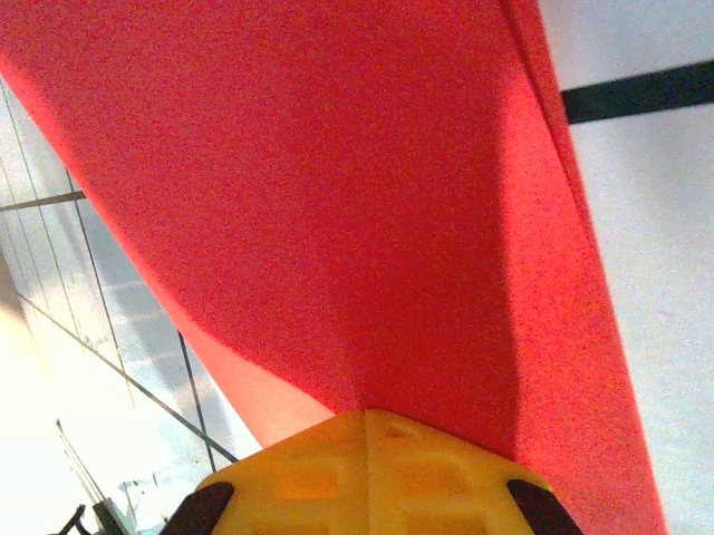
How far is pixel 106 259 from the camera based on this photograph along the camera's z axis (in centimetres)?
20.8

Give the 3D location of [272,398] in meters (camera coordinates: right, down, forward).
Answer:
(-0.022, 0.033, 0.116)

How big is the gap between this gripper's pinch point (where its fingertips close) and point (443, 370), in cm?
3.0

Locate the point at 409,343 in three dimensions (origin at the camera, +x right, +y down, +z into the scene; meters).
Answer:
(0.009, 0.012, 0.075)

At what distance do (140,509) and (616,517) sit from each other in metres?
0.358

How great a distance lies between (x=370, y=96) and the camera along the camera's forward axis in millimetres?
61

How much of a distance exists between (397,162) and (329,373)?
0.050 metres

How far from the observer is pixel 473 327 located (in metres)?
0.066

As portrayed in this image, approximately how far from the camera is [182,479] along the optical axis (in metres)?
0.217

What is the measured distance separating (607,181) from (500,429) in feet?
0.137

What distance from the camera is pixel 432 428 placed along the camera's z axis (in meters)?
0.080

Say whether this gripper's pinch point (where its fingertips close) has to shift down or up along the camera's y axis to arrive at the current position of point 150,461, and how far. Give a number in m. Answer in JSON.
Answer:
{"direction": "down", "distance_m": 0.077}

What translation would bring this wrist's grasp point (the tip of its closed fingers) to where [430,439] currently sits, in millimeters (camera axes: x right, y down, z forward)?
(10, -6, -18)

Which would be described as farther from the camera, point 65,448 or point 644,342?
point 65,448

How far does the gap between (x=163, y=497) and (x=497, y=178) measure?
0.924 ft

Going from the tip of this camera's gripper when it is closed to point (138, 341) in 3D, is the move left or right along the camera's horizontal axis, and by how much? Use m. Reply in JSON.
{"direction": "left", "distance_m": 0.105}

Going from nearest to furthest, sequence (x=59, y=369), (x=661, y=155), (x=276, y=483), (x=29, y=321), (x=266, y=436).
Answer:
(x=661, y=155)
(x=276, y=483)
(x=266, y=436)
(x=59, y=369)
(x=29, y=321)

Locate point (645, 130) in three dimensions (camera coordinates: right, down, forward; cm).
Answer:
(3.1, -1.5, 4.6)

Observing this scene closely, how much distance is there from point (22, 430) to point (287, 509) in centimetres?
73.4

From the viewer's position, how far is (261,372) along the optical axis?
0.377 feet

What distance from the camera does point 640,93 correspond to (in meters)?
0.045

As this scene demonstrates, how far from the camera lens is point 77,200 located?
21.7 centimetres

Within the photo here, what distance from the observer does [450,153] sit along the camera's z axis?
2.29 inches

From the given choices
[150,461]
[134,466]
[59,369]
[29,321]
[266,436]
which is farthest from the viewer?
[29,321]

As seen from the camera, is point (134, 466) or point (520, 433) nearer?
point (520, 433)
